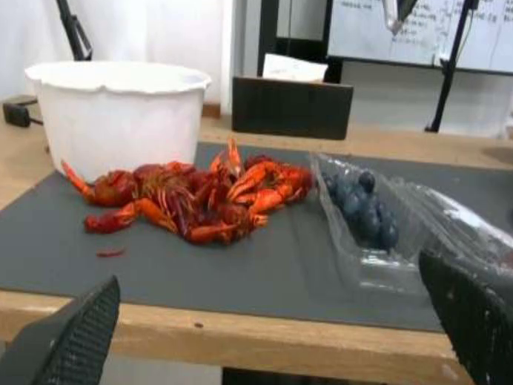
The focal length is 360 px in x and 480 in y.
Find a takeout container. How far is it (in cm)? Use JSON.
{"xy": [112, 114], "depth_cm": 39.2}
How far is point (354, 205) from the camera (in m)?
0.365
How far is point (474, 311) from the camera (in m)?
0.092
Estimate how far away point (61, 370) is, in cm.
8.2
